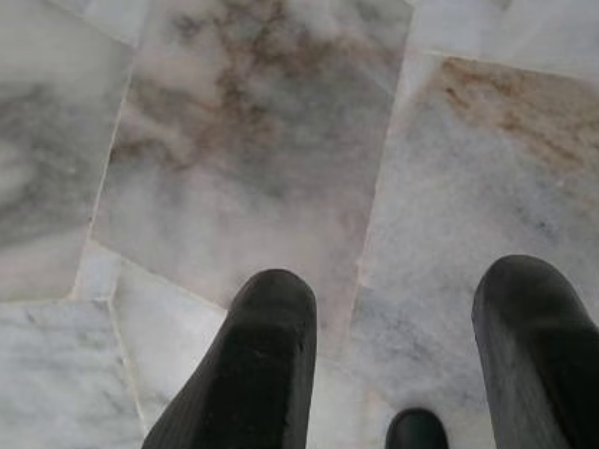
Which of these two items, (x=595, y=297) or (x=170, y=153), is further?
(x=170, y=153)

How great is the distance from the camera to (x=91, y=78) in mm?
735

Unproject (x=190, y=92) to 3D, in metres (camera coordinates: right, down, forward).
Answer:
(-0.126, -0.154, 0.718)

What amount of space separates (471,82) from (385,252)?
22.5 cm

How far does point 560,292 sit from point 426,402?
0.58 meters

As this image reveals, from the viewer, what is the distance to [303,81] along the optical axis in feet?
2.31

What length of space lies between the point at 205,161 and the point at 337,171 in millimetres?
156

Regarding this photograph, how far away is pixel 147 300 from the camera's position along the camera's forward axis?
689 millimetres

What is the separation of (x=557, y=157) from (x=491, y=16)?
18.6 centimetres

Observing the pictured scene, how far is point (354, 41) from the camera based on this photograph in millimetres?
705

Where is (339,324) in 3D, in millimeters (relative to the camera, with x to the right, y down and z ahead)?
(46, 114, 657)

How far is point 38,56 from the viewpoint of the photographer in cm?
74.7

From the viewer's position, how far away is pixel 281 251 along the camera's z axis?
67.8 centimetres

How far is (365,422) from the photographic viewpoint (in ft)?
2.09

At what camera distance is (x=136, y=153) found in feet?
2.35

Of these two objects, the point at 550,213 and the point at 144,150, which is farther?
the point at 144,150

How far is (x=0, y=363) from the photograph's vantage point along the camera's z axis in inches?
27.56

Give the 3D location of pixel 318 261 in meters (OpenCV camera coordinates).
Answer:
(0.023, 0.043, 0.671)

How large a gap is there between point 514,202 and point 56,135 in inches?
21.38

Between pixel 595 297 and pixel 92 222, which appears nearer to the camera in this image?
pixel 595 297

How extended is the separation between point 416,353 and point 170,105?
40.8cm
